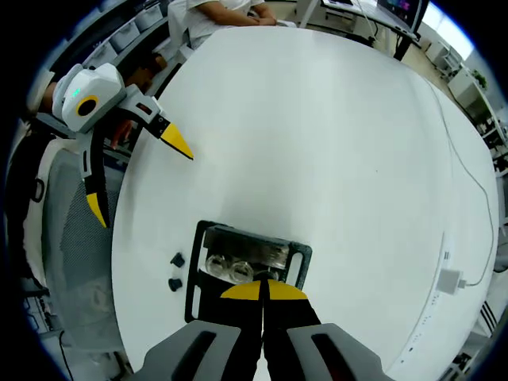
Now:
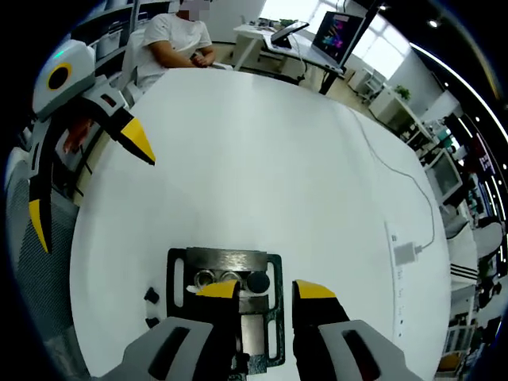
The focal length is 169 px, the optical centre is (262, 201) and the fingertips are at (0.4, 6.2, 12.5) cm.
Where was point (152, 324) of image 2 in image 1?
[175, 285]
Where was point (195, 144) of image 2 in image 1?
[242, 115]
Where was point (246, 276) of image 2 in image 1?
[260, 270]
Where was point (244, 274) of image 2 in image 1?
[257, 265]
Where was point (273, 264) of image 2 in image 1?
[302, 255]
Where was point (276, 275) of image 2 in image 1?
[301, 268]
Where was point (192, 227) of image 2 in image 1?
[226, 205]
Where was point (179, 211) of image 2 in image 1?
[215, 185]
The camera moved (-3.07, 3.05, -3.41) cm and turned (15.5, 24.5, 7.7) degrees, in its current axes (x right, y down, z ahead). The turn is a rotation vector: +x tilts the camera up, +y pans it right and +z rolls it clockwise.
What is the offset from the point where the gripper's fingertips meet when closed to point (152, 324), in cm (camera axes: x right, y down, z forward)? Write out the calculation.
Same point in image 1: (175, 285)
Lens distortion: too large to triangulate
Depth by eye ≈ 11.9 cm
Right of the camera ≈ -12.1 cm
Down from the camera ≈ 13.7 cm
From the fingertips = (right, down, depth) - fingertips = (-12.1, 13.7, 11.9) - (0.4, 6.2, 12.5) = (-12.5, 7.5, -0.6) cm
Between the fingers? no
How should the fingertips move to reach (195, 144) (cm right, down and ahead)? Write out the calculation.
Same point in image 1: (242, 115)
Lens distortion: too large to triangulate
Depth by eye ≈ 24.0 cm
Right of the camera ≈ -10.4 cm
Down from the camera ≈ -8.9 cm
From the fingertips = (right, down, depth) - fingertips = (-10.4, -8.9, 24.0) - (0.4, 6.2, 12.5) = (-10.8, -15.1, 11.5) cm
Between the fingers? no
